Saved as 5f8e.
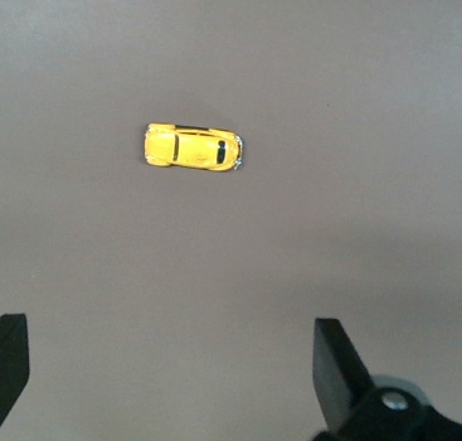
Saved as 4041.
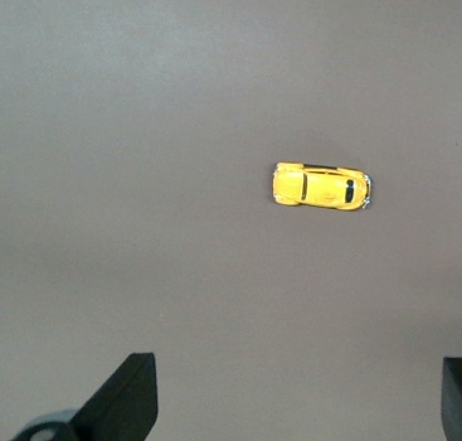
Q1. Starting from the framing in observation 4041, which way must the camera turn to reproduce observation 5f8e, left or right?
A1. right

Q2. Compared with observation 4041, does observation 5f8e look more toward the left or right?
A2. right

